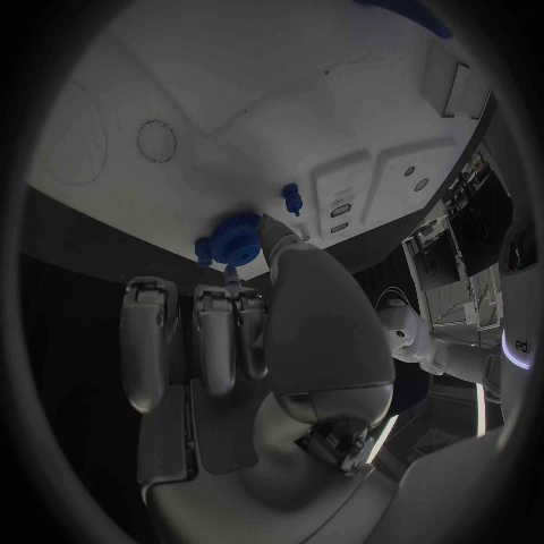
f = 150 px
Input: Is the point at [201, 153] less than 43 mm from the camera? True or false?
Output: False.
Input: Along the viewing direction, how far away is the small blue peg seen at [291, 201]? [millimetres] Roughly is fine.
Output: 116 mm.
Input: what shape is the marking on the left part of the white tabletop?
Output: a circular outline
Input: Distance of the spot seen at [232, 243] from the lens? [millimetres] Roughly is fine.
Output: 139 mm.
Input: How distant is the small blue peg seen at [291, 201] from the spot seen at [232, 243]? [millimetres] Roughly is fine.
Output: 62 mm.
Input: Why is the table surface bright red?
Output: It isn't, it's white/grey.
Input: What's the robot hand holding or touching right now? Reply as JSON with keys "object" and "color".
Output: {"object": "gear", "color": "blue"}
